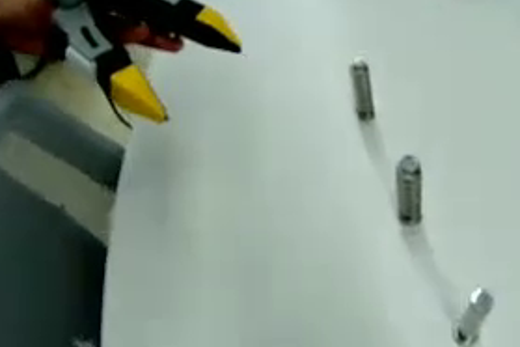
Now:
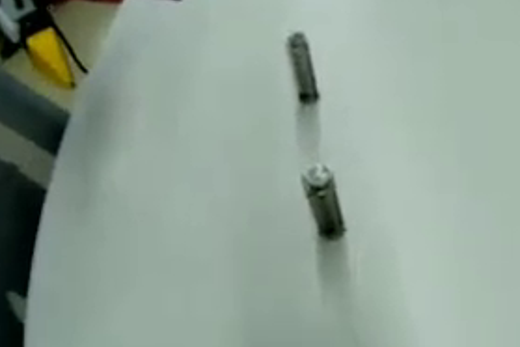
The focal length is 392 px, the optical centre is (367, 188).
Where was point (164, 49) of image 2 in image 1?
[213, 86]
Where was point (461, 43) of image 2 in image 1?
[484, 62]
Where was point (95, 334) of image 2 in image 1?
[187, 343]
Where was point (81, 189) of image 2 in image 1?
[151, 214]
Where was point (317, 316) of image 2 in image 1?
[409, 292]
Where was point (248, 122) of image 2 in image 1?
[313, 141]
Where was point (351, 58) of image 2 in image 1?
[393, 82]
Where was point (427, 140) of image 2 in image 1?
[473, 142]
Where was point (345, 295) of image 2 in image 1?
[430, 272]
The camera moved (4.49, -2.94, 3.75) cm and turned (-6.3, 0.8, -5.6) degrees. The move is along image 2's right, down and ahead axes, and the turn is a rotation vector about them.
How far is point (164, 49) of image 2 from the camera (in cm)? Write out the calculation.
Match in image 1: (213, 86)
Lens distortion: too large to triangulate
Depth: about 34.2 cm
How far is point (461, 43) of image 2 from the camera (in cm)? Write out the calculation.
Match in image 1: (484, 62)
Lens distortion: too large to triangulate
Depth: about 31.9 cm
